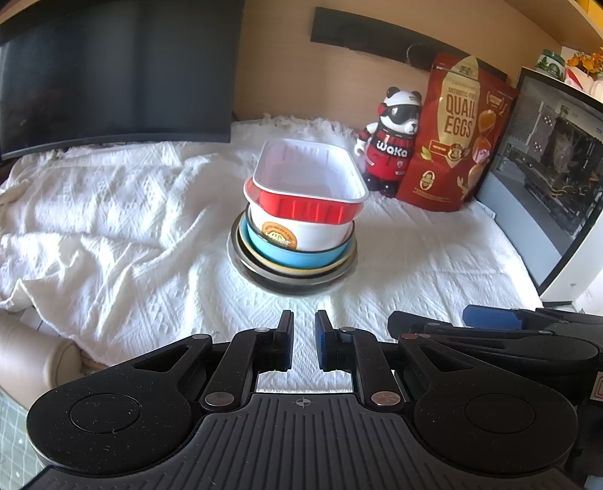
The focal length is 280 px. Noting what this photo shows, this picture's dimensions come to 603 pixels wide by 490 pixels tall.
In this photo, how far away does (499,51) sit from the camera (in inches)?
17.14

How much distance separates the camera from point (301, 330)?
1.136 feet

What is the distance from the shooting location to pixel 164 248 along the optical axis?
39.5 cm

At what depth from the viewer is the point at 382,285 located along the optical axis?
42.2 centimetres

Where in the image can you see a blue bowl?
(301, 260)

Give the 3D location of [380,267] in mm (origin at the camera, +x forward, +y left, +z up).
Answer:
(451, -127, -32)

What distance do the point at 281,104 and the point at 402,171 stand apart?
0.316m

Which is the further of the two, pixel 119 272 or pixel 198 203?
pixel 198 203

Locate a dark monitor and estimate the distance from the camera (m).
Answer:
(113, 75), 0.396 m

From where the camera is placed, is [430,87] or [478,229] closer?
[430,87]

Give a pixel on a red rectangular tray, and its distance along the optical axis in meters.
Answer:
(301, 211), 0.270 meters

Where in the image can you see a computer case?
(557, 169)

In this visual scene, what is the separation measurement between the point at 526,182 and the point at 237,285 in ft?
2.601

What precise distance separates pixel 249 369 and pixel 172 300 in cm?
31.4

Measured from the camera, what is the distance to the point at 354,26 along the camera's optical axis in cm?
45.0

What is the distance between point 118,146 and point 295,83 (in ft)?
1.370

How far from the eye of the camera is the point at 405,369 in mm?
83

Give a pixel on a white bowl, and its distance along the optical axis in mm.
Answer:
[317,236], 306 mm

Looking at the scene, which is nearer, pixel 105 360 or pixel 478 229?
pixel 105 360

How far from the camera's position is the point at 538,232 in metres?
0.434

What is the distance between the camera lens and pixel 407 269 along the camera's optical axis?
45.7cm

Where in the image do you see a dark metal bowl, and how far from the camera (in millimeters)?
[286, 282], 323 millimeters

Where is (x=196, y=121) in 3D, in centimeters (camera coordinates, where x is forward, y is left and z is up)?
(48.7, 20.9, 25.0)
